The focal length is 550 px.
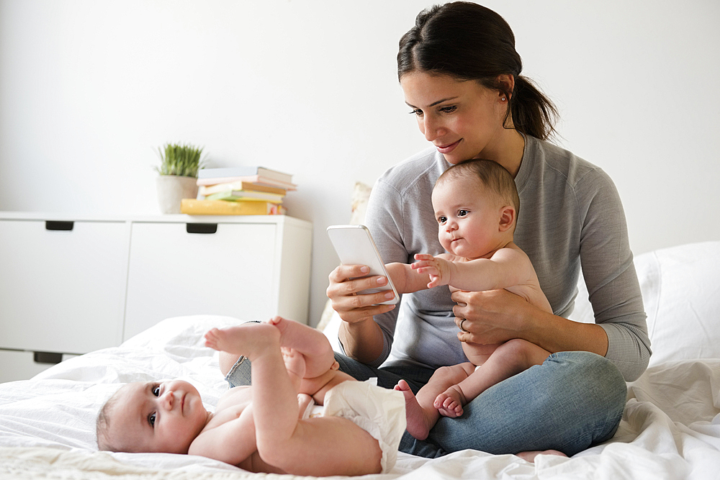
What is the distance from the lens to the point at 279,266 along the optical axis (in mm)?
2039

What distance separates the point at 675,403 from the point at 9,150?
290 cm

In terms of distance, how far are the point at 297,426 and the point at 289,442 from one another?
0.02 m

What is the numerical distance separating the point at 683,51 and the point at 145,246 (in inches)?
82.0

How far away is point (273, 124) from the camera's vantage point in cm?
238

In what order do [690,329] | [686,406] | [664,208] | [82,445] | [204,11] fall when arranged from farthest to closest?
[204,11] → [664,208] → [690,329] → [686,406] → [82,445]

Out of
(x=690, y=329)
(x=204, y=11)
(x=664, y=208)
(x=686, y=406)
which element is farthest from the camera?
(x=204, y=11)

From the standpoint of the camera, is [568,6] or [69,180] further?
[69,180]

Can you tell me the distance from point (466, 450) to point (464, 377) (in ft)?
0.67

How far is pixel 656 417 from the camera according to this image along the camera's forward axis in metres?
0.93

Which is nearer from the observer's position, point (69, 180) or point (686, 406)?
point (686, 406)

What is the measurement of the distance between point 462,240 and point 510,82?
32cm

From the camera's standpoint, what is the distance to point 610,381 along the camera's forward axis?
2.78 feet

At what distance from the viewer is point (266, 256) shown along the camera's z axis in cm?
205

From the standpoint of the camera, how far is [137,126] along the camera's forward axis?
2533 millimetres

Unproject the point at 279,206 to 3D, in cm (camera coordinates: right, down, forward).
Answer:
(-32, -14, 221)

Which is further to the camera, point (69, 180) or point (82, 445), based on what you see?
point (69, 180)

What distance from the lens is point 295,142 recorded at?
2346 millimetres

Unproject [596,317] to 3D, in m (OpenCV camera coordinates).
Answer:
(0.49, 0.16, 1.14)

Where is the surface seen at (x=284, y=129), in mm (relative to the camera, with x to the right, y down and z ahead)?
(-324, -470, 2361)

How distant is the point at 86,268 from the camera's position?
2215 millimetres

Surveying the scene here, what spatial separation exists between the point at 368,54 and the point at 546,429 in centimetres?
178

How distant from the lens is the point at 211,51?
2.46 metres
